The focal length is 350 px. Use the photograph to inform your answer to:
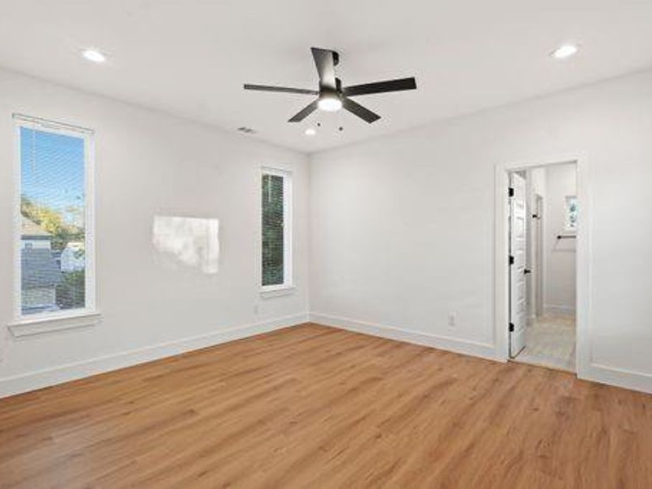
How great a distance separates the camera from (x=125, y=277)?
3.84 metres

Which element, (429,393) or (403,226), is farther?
(403,226)

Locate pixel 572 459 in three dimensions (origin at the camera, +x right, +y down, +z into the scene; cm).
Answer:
(153, 133, 216)

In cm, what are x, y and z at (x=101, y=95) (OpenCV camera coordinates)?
(-229, -152, 365)

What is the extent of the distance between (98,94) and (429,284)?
426 cm

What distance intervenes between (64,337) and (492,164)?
4.78m

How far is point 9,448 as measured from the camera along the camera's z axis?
2359 millimetres

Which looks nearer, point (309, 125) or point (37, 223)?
point (37, 223)

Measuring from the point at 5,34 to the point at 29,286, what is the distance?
2.06 metres

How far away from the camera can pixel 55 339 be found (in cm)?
337

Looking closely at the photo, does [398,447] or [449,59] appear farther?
[449,59]

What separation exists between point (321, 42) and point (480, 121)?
231 cm

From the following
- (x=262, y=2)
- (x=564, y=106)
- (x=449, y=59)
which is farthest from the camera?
(x=564, y=106)

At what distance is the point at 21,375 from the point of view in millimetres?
3181

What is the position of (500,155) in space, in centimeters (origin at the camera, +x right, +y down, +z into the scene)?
(195, -100, 392)

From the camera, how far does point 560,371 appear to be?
3.57 m

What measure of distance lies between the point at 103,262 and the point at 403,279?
353cm

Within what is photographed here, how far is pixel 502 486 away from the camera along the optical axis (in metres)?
1.93

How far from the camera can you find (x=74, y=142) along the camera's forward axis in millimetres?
3579

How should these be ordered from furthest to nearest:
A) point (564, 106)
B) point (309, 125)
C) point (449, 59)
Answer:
point (309, 125), point (564, 106), point (449, 59)

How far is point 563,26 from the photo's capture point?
2422 millimetres

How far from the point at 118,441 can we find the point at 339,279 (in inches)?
143

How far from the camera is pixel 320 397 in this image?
307 centimetres
